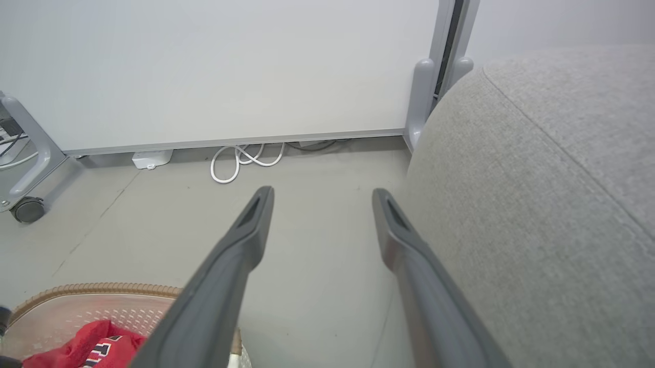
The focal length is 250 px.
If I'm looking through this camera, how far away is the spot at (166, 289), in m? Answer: The spot at (166, 289) appears at a camera distance of 0.277m.
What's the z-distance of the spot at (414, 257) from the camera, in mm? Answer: In this image, the depth of the spot at (414, 257) is roughly 71mm.
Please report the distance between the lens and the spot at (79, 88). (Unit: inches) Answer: Relative to the camera, the spot at (79, 88) sits at a depth of 21.3in.
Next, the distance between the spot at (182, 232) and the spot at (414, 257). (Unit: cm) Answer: A string stretched from the spot at (182, 232) to the spot at (414, 257) would measure 57.9cm.
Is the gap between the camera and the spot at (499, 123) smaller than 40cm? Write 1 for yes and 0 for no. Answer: 1
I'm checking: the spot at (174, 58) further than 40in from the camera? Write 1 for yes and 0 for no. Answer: 0
